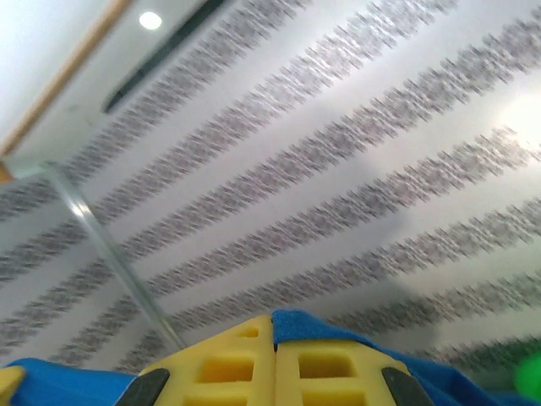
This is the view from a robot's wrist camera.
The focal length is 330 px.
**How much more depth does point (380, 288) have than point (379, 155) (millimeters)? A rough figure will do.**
106 millimeters

